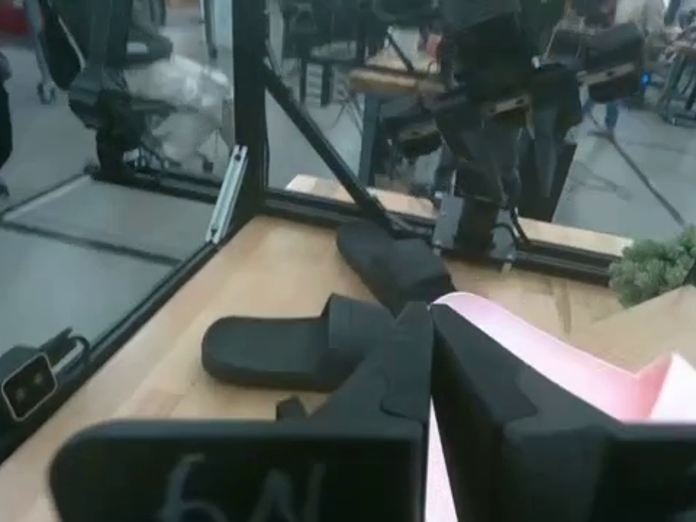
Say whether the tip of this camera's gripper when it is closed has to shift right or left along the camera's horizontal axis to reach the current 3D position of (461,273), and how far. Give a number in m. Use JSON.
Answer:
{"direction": "right", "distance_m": 0.150}

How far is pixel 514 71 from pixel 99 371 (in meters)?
0.459

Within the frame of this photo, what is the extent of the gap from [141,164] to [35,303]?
1.301 meters

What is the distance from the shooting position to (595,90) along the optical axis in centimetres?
32.1

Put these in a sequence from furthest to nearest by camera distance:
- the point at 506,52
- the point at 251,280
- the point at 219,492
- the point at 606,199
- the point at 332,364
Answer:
the point at 606,199 > the point at 251,280 > the point at 332,364 > the point at 506,52 > the point at 219,492

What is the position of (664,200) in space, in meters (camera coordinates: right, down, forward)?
(2.284, -0.434, 3.208)

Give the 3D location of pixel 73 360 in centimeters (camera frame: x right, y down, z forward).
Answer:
(-25.9, 9.4, 46.4)

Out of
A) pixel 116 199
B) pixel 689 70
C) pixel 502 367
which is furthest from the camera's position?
pixel 689 70

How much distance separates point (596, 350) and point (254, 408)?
0.305 meters

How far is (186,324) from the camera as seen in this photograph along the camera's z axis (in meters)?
0.545

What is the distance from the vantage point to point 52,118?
350.6 centimetres

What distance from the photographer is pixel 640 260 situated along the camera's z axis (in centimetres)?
55.1

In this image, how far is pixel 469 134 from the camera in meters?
0.336

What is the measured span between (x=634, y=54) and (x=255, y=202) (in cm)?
58.9

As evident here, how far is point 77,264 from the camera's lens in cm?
205.3

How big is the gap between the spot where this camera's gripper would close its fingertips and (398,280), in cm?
46.2

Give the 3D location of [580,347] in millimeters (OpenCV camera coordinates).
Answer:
(175, 65, 341)

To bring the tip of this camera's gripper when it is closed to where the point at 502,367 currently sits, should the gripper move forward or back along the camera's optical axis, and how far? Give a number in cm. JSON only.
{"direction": "back", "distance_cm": 3.4}

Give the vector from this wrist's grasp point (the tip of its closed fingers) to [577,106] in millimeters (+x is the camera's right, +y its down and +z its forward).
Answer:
(142, -126, 208)

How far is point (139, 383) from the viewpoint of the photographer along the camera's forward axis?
18.38 inches

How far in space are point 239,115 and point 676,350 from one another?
618mm

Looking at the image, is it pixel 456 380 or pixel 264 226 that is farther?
pixel 264 226

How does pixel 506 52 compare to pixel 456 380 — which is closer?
pixel 456 380

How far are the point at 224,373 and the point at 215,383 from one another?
25 mm

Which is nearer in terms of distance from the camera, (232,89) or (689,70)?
(232,89)

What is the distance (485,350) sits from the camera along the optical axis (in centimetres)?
8.1

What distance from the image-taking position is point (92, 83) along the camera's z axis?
734mm
